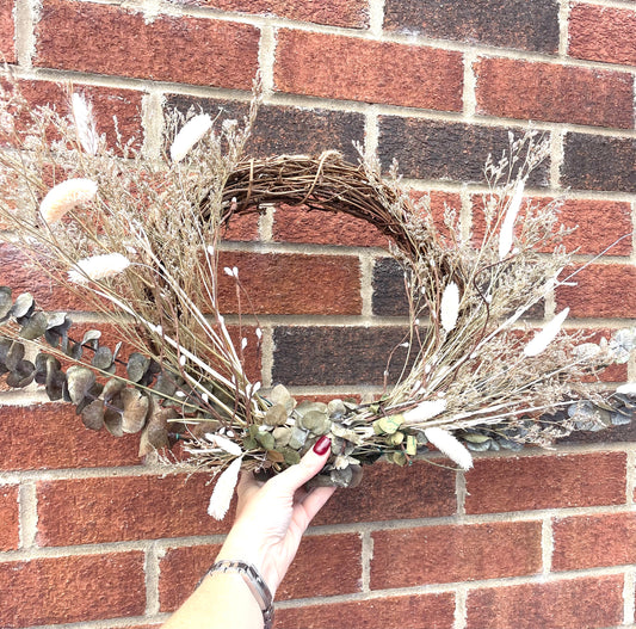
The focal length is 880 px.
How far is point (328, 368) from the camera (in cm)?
92.7
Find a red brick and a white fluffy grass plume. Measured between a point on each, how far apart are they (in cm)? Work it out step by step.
Red brick: pixel (300, 581), depth ≈ 93.6 cm
White fluffy grass plume: pixel (66, 198), depth ≈ 65.7 cm
Difference across the image ≈ 40.7 cm
Depth difference = 93.6 - 65.7 = 27.9 cm
Distance = √(difference across the image² + depth difference²) = √(40.7² + 27.9²) = 49.3 cm
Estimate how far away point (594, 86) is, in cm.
98.8
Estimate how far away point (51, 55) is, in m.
0.86
